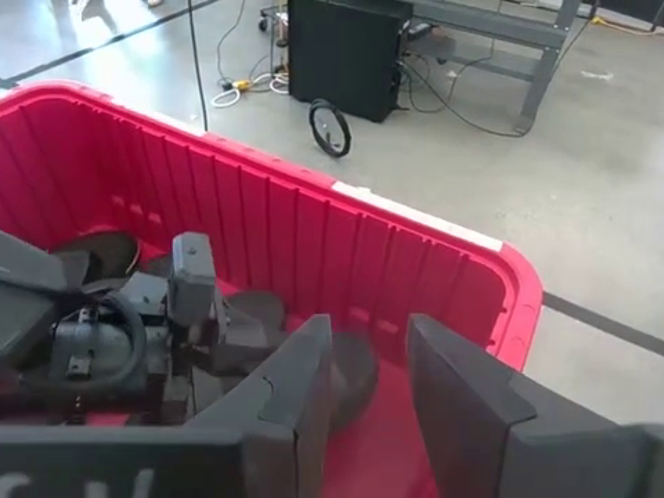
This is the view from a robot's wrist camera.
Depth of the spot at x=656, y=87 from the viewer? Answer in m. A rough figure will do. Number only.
3.0
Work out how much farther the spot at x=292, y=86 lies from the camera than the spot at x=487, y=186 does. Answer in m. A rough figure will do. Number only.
0.4
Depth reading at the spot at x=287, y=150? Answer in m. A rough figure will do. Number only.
2.3
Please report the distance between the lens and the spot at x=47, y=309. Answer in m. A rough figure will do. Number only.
0.2
